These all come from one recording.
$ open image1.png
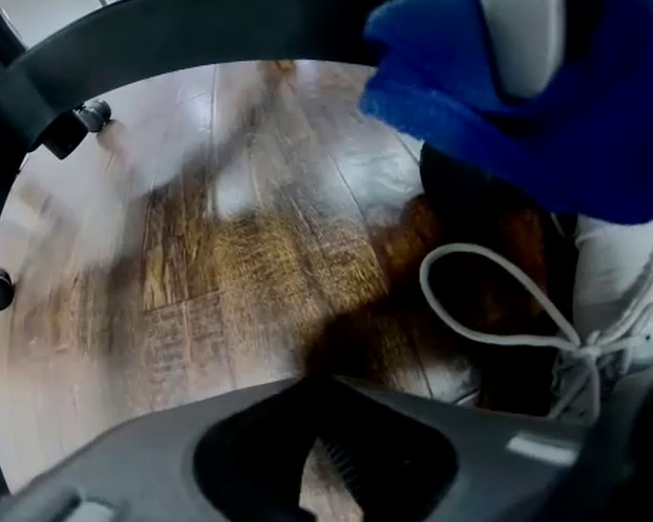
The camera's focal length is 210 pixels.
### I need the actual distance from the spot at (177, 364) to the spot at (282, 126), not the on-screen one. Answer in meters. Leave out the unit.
0.220

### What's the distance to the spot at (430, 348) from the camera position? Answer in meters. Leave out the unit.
0.106

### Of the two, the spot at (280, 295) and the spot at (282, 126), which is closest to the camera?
spot at (280, 295)

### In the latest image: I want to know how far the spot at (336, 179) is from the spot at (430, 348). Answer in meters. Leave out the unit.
0.129

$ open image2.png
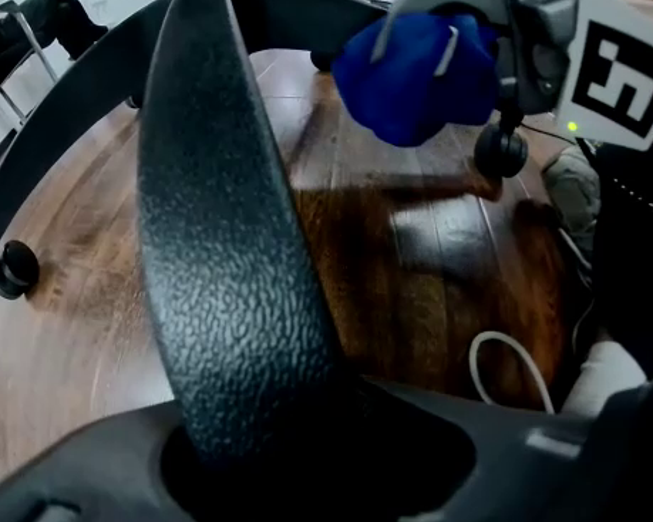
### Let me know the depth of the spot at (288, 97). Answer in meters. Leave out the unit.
0.293

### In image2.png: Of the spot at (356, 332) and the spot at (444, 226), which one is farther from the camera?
spot at (444, 226)

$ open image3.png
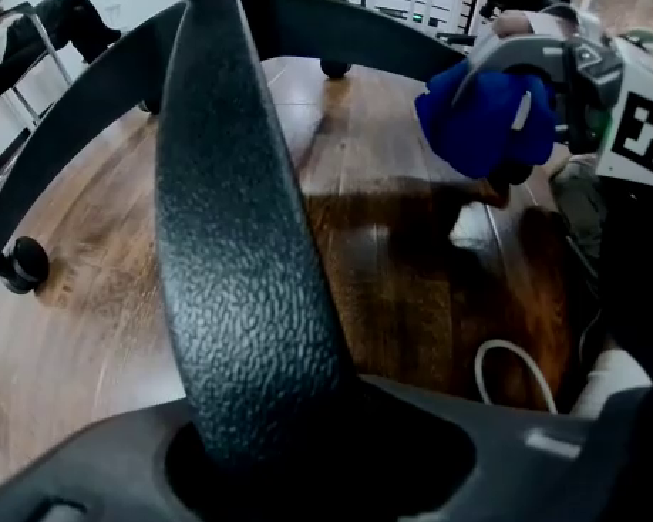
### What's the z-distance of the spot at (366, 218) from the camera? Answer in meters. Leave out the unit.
0.191

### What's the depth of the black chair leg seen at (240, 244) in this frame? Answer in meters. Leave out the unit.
0.077

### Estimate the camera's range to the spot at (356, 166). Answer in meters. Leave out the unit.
0.226

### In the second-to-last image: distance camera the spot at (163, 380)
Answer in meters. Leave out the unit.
0.114

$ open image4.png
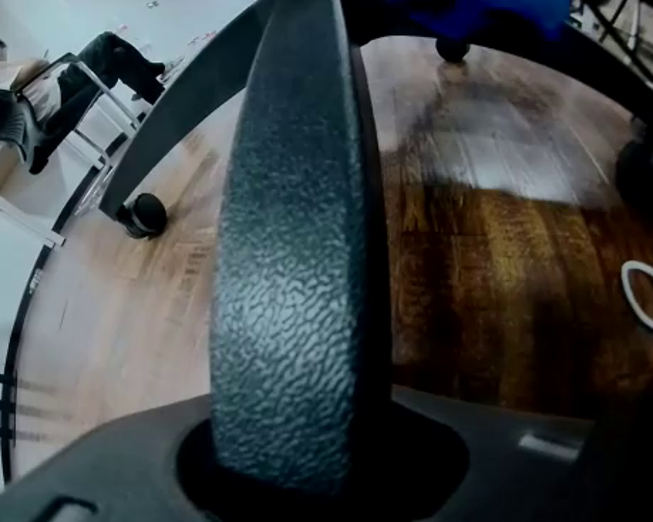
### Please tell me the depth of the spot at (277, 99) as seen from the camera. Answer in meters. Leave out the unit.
0.096

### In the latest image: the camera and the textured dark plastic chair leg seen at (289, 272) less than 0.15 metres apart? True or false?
true

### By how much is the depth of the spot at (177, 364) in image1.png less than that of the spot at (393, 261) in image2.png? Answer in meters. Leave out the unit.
0.062

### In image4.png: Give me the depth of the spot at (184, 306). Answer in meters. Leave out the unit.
0.184

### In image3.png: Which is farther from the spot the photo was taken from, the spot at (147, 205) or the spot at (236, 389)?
spot at (147, 205)

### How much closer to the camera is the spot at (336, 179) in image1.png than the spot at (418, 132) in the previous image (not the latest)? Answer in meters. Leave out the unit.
0.117

